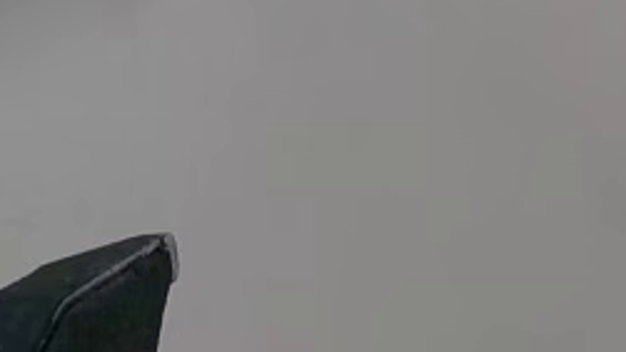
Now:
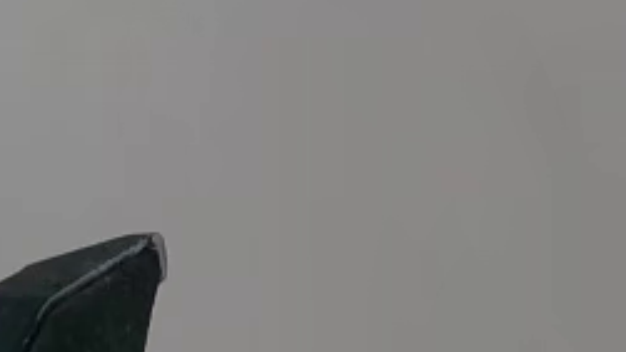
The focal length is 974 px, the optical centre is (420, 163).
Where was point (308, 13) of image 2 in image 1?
[287, 107]
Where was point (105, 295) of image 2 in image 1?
on the gripper
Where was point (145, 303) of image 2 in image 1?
on the gripper
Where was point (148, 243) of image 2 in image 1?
on the gripper
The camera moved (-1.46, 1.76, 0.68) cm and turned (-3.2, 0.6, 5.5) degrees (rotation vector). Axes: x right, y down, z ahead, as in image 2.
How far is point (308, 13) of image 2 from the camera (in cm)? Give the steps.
In image 1: (287, 107)
Lens distortion: small
With the camera's turn undone = (287, 107) rotated by (3.2, -0.6, -5.5) degrees = (269, 66)
Parallax in y = 66 − 13 = 53 px
Pixels from centre = 66 − 163 = -97 px
Depth = (focal length × move down − pixels from centre × move ahead) / parallax = (974 × 1.76 − (-97) × 0.68) / 53 = (1714.24 − (-65.96)) / 53 = 1780.2 / 53 = 33.6 cm
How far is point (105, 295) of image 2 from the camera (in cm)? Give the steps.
In image 1: it moves with the camera, so can't triangulate
Depth by eye ≈ 8.7 cm
